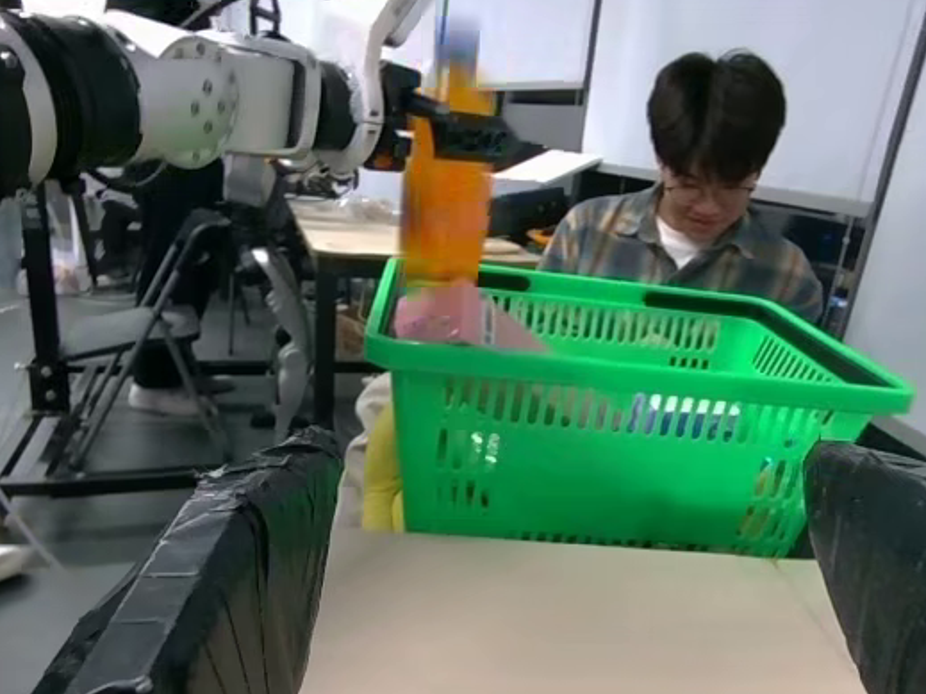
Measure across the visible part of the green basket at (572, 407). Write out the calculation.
Physical size: about 35.4 cm
Endpoints: (395, 395), (863, 428)
Apparent size = sqrt((863 - 395)^2 + (428 - 395)^2) = 469 px
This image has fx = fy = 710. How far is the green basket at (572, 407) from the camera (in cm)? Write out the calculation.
Distance from the camera = focal length * physical size / apparent size = 710 * 35.4 / 469 = 53.6 cm
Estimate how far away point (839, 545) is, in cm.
9.3
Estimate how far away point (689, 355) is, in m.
0.788
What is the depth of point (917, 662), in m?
0.073
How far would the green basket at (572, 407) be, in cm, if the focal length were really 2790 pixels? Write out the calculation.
Distance from the camera = focal length * physical size / apparent size = 2790 * 35.4 / 469 = 210.6 cm
